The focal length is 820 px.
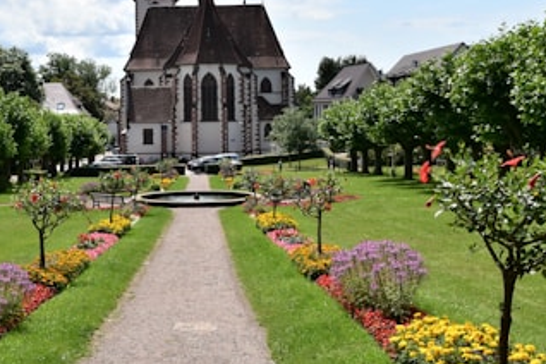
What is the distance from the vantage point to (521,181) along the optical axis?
377 inches

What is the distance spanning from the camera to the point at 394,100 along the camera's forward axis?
50.5 metres

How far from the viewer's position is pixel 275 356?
12.9 meters

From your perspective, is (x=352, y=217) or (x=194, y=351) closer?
(x=194, y=351)

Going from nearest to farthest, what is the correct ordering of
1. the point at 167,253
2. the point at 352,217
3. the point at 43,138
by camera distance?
the point at 167,253, the point at 352,217, the point at 43,138

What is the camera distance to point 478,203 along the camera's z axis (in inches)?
377

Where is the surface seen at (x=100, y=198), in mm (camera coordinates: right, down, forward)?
(-9094, 866, 42683)

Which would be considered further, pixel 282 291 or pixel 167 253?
pixel 167 253

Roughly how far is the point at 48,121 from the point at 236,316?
54.3 m

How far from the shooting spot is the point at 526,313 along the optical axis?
15283mm

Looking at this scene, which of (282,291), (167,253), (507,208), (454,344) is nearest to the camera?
(507,208)

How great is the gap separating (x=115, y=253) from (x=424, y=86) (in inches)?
1098

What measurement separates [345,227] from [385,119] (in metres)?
23.0

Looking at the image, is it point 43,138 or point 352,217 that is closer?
point 352,217

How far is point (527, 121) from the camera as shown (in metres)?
31.9

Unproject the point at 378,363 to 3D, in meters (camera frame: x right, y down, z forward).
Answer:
(1.47, 2.56, 11.89)

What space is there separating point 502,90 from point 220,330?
2616cm

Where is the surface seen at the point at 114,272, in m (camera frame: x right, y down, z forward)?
(-3.90, 2.21, 19.93)

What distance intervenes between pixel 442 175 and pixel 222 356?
4862mm

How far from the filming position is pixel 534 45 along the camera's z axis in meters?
32.5

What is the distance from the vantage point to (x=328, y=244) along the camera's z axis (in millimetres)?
23754

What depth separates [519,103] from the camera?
1270 inches

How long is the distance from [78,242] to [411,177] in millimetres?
33885
